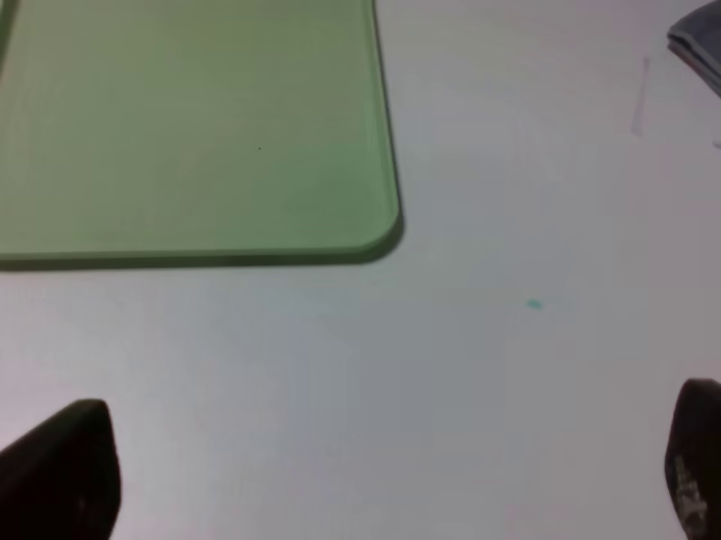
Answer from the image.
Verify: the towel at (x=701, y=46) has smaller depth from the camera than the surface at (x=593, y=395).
no
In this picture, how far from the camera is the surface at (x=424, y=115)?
The camera is 0.491 m from the surface at (x=424, y=115).
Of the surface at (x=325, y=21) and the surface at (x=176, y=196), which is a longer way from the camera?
The surface at (x=325, y=21) is further.
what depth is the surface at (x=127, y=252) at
I'd estimate 0.402 m.
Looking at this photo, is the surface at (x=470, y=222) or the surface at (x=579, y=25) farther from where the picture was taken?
My answer is the surface at (x=579, y=25).
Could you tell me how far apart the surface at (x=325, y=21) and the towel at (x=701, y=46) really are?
Roughly 0.288 m.
